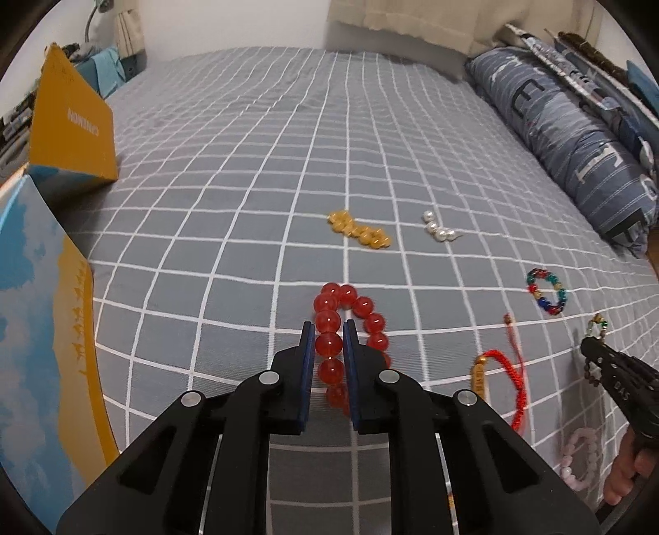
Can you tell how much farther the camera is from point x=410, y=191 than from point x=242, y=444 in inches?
8.7
